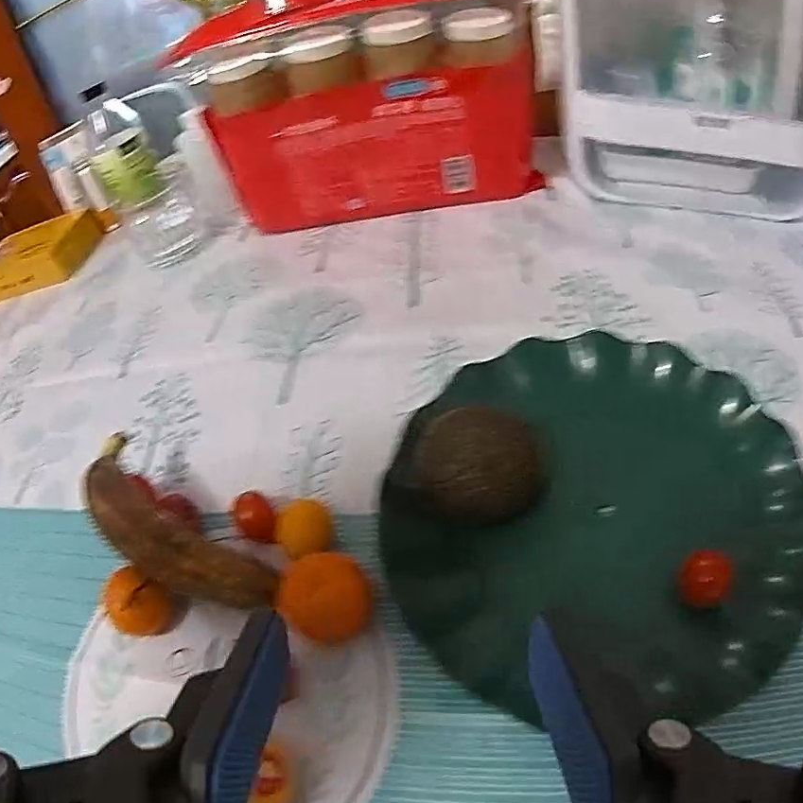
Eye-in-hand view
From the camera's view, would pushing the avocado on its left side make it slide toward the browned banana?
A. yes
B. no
B. no
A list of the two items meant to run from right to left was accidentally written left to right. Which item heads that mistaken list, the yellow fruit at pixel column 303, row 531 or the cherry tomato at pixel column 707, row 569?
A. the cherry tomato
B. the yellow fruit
B. the yellow fruit
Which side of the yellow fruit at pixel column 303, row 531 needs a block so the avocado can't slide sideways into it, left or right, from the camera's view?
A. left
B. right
B. right
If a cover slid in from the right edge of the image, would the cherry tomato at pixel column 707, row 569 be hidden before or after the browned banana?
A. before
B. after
A. before
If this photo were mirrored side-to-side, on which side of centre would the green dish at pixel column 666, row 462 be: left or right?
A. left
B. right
A. left
